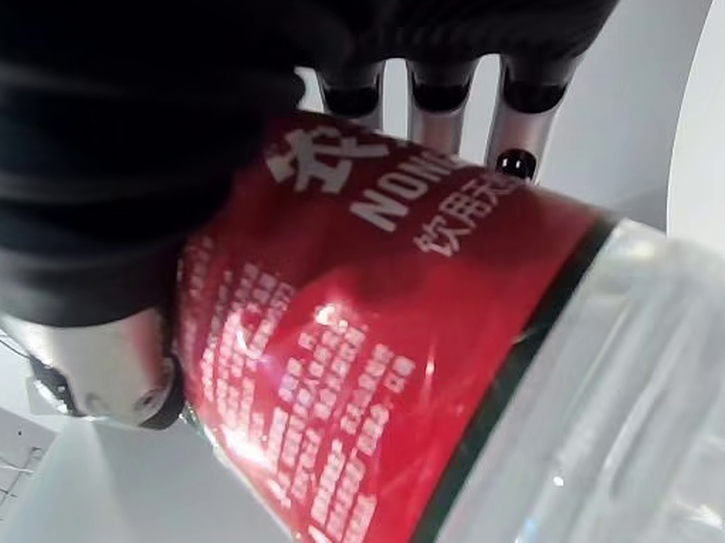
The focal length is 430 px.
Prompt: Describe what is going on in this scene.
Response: A black and silver robotic hand is close to the camera, with its fingers around a clear bottle that has a red wrapper with white Chinese text. The bottle lies at a slant across the view. The surroundings are mostly white and pale grey.

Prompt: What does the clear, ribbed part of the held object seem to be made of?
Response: Clear plastic

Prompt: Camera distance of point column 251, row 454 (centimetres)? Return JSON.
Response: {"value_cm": 7}

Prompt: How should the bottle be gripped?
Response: Hold it firmly around its body, but don't squeeze so hard that the thin sides buckle.

